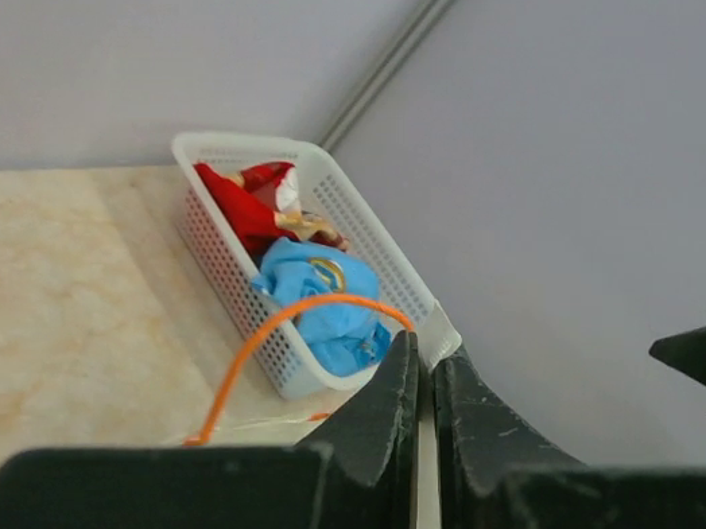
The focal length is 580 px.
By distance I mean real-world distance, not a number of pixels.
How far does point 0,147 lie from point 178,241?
7.73 inches

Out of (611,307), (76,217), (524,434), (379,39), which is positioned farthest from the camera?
(379,39)

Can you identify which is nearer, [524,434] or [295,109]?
[524,434]

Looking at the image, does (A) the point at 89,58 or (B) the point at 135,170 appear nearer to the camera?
(A) the point at 89,58

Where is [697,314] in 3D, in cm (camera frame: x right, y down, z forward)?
(46.2, 6.7, 72.7)

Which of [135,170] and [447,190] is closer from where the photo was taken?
[135,170]

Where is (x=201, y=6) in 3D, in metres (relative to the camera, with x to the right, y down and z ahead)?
(-0.155, -0.270, 0.633)

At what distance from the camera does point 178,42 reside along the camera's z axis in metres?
0.654

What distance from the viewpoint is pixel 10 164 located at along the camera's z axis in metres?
0.658

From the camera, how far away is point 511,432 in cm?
8.2

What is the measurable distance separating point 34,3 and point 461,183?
0.574 m

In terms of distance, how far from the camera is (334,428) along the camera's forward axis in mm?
88

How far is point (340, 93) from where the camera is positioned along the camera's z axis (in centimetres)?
93.5

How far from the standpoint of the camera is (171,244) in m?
0.719

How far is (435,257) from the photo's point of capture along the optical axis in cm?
93.8

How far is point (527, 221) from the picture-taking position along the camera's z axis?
2.757ft

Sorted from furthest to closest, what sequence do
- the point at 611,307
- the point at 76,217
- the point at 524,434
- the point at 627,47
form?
the point at 611,307
the point at 627,47
the point at 76,217
the point at 524,434

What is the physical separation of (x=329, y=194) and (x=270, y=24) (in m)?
0.241

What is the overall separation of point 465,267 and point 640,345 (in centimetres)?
28.6

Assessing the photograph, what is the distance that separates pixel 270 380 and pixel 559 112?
527 mm

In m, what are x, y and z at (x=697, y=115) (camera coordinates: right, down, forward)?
(0.437, -0.191, 0.689)

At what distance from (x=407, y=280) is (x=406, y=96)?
0.314m

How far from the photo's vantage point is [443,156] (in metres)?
0.900
